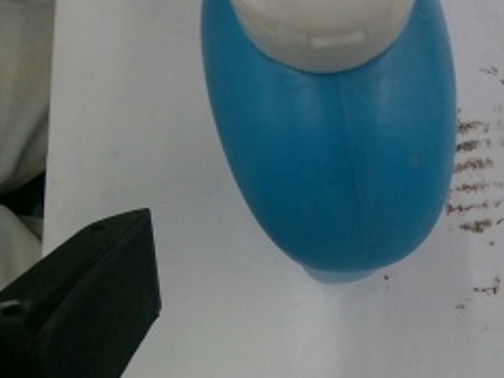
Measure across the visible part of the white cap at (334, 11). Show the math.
Actual span: about 2.6 cm
Edge pixels: (236, 11), (408, 11)
Span in the image = 408 - 236 = 172 px
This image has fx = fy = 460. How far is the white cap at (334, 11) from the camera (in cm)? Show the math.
Distance = focal length * actual span / span in the image = 460 * 2.6 / 172 = 7.0 cm
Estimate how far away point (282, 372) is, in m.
0.24
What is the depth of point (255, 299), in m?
0.24
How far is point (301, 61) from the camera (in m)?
0.07
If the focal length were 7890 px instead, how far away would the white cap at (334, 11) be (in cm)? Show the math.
Distance = focal length * actual span / span in the image = 7890 * 2.6 / 172 = 119.3 cm
